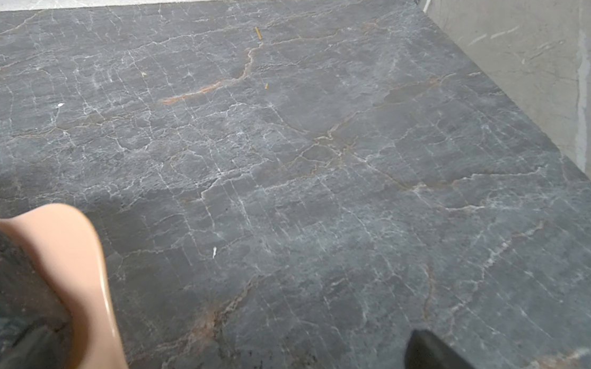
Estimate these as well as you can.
**Depth-wise, pixel 487,16 or pixel 188,236: which comes first? Use a full sentence.**
Between pixel 487,16 and pixel 188,236, the one closer to the camera is pixel 188,236.

**Depth-wise, pixel 246,169 or pixel 157,83: which comes first? Use a full sentence.**
Between pixel 246,169 and pixel 157,83, the one closer to the camera is pixel 246,169.

**Can you estimate how far pixel 157,83 is from pixel 188,236? A rough figure will do. Tell me briefly.**
Straight-line distance, pixel 188,236 to pixel 157,83: 15 centimeters.

**please estimate depth for pixel 191,129
A rough figure will do. Use a full sentence.**
Pixel 191,129 lies at roughly 26 centimeters from the camera.

**What's the camera's distance to pixel 575,270? A rough figure will do. Use a full sentence.**
Measured from the camera, pixel 575,270 is 24 centimeters away.

**What distance separates pixel 58,136 from the camera? A rough figure will do. Use a full sentence.**
Pixel 58,136 lies at roughly 24 centimeters from the camera.

**Compute the norm of the vector from pixel 246,169 to pixel 487,16. A rough figure will do. Use a full sentence.**
The Euclidean distance from pixel 246,169 to pixel 487,16 measures 33 centimeters.

